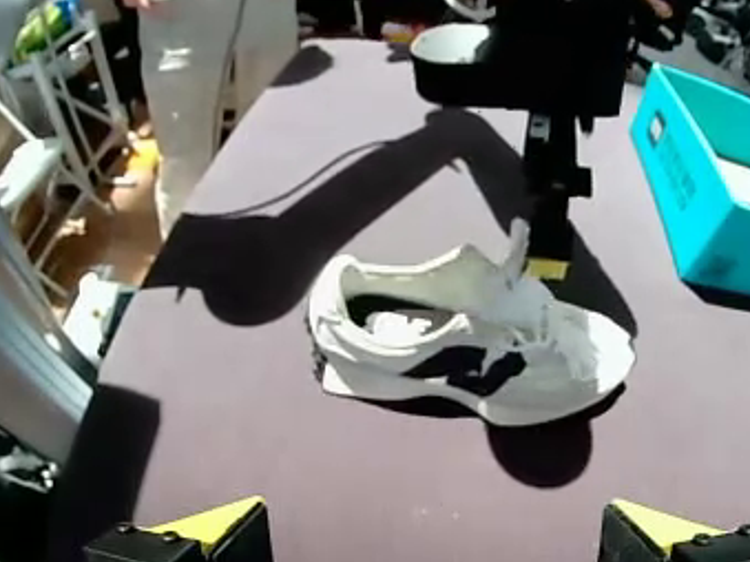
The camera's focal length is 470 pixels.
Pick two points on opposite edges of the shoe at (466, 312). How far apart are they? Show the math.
Real size ≈ 14.8 cm
Endpoints: (455, 251), (485, 418)
Size in the image = √((485 - 455)² + (418 - 251)²) = 170 px
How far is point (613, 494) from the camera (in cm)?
38.3
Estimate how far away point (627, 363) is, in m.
0.400
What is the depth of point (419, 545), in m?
0.347
